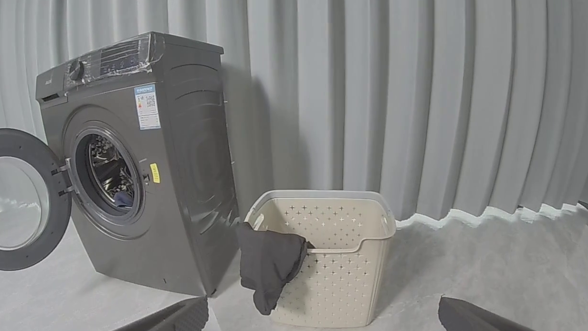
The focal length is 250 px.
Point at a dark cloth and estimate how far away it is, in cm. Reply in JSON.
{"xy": [271, 256], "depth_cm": 53.8}
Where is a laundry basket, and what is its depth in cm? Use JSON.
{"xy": [351, 228], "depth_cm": 81.1}
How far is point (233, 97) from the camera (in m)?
1.04
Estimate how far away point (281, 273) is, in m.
0.54
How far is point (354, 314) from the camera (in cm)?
65.1
